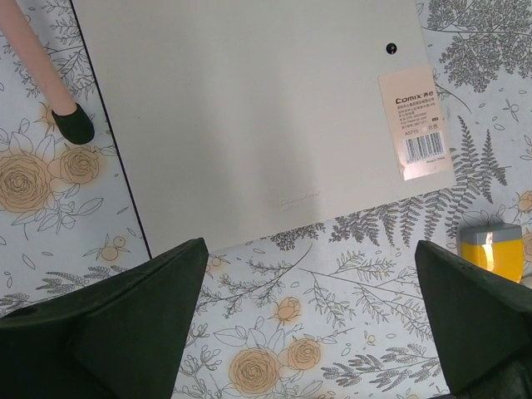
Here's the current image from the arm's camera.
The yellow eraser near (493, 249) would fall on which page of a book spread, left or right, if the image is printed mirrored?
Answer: left
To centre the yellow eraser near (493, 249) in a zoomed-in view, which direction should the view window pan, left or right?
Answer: right
